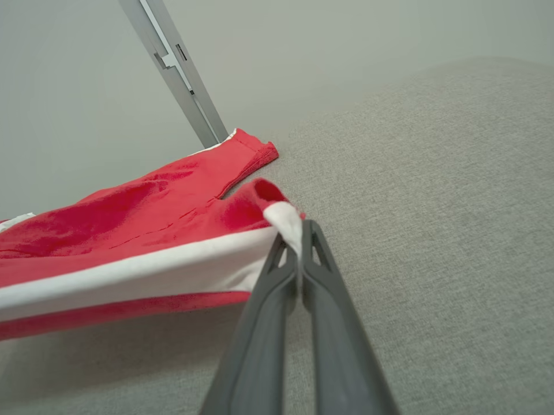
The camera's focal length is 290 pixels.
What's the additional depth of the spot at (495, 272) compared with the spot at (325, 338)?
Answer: 9.4 centimetres
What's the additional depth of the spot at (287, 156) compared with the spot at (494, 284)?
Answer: 17.6 centimetres
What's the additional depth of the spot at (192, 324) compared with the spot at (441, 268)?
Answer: 3.1 centimetres
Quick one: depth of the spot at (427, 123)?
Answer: 28.7 centimetres
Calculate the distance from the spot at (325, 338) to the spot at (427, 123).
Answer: 29.1 centimetres
